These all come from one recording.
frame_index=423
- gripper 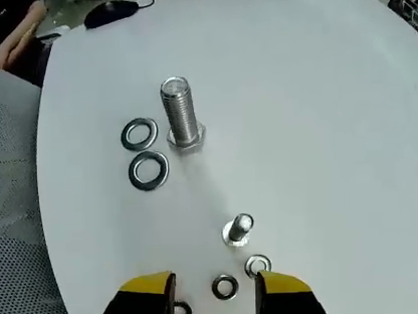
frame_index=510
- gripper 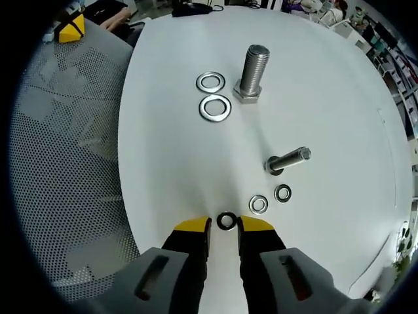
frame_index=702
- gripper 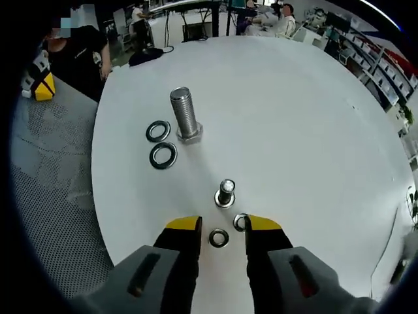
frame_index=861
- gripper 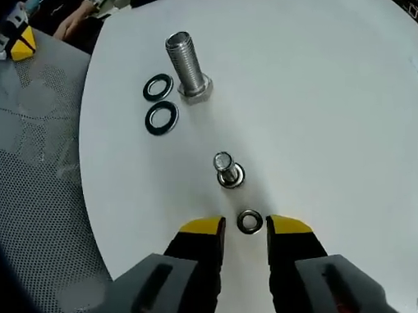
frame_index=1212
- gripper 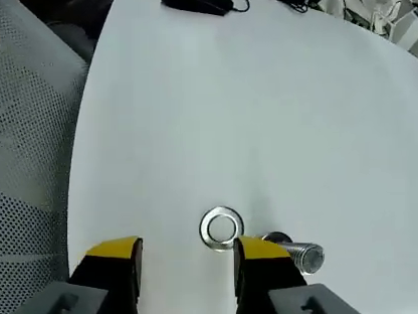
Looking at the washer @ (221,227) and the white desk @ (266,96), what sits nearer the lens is the washer.
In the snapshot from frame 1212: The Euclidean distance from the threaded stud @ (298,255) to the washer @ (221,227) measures 74 mm.
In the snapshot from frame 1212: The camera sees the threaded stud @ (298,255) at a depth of 106 mm.
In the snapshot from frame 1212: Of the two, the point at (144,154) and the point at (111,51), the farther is the point at (111,51).
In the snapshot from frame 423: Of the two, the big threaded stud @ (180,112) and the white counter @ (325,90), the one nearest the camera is the big threaded stud.
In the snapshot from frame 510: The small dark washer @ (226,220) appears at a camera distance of 124 mm.
